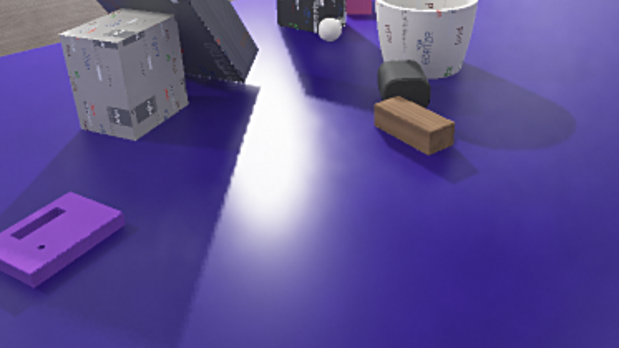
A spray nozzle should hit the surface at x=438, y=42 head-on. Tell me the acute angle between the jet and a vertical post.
82 degrees
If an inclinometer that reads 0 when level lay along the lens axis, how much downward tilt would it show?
31 degrees
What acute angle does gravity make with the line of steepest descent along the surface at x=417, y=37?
7 degrees
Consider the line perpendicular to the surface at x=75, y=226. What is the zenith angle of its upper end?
0 degrees
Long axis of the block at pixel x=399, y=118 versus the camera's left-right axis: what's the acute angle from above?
55 degrees
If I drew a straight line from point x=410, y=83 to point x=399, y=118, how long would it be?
0.051 m
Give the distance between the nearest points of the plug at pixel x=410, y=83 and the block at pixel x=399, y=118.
0.006 m
